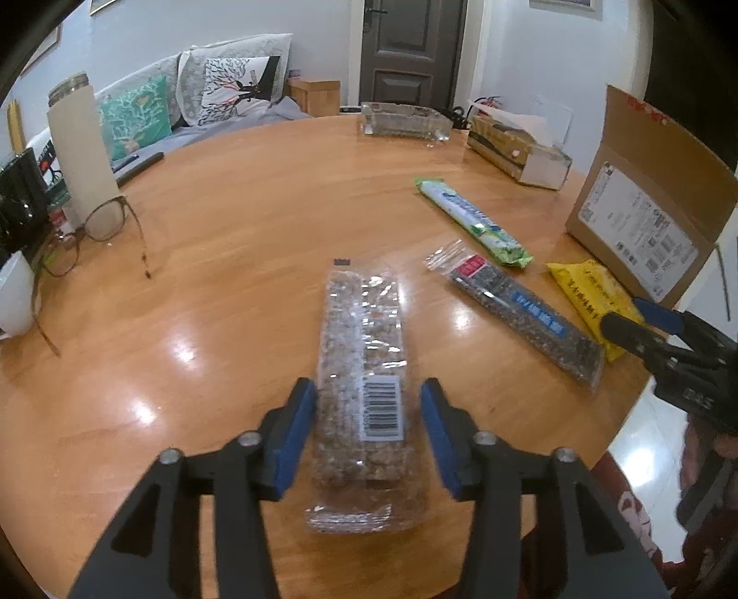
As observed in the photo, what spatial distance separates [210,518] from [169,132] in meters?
1.542

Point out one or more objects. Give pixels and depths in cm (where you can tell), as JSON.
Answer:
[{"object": "dark panelled door", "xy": [410, 50]}, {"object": "pale wall", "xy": [184, 27]}, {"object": "grey sofa", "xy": [216, 124], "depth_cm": 92.7}, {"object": "floor", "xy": [646, 437]}, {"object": "round wooden tabletop", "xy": [240, 221], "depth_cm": 22.1}]

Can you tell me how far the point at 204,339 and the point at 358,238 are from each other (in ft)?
0.430

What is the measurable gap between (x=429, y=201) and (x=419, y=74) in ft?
7.179

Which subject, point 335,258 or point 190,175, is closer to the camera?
point 335,258

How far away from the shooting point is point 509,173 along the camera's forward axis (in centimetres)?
33.7

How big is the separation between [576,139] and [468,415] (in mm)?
2016

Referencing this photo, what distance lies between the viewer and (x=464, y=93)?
1.676 m

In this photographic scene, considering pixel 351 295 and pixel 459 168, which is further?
pixel 459 168

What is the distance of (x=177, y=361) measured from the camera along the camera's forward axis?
132 millimetres

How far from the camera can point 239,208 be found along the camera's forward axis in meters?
0.237

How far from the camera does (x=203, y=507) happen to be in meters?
0.087

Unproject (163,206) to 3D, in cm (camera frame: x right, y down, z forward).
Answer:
(-23.6, -12.2, 24.8)

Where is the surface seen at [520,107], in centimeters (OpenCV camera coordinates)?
(110.9, -148.8, 143.3)

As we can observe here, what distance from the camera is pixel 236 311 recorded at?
0.159 metres

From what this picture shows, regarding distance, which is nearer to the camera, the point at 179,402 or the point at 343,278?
the point at 179,402

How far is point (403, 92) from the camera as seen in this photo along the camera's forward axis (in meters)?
1.676

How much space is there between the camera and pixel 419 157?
13.69 inches
